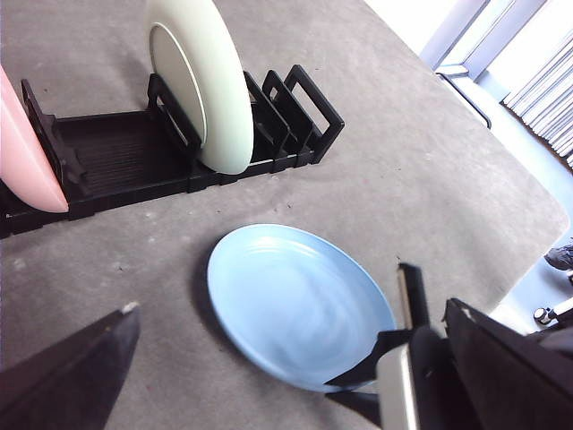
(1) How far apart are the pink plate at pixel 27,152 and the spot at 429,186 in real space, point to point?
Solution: They're about 58.4 cm apart.
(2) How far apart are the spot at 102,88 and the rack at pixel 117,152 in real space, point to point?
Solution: They're about 10.9 cm apart.
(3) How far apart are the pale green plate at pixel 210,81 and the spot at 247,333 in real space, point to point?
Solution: They're about 22.7 cm apart.
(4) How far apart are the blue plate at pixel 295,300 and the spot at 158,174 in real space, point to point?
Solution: They're about 20.7 cm apart.
